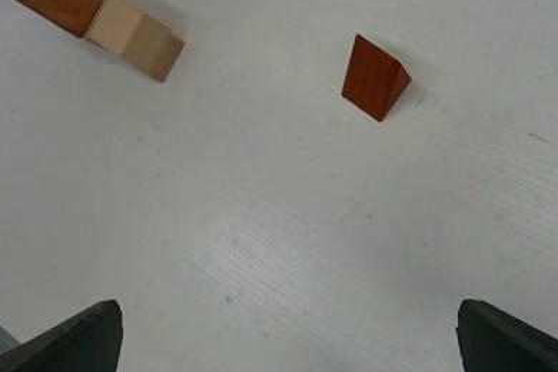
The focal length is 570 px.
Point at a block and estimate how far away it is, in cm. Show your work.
Location: (377, 80)
Edges: (349, 64), (399, 98)
Size in the image = sqrt((399 - 349)^2 + (98 - 64)^2) = 60 px
Real size ≈ 3.2 cm
Depth = focal length * real size / size in the image = 570 * 3.2 / 60 = 30.4 cm
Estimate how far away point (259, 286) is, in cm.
32.9
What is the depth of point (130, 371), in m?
0.363
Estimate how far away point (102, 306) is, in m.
0.138
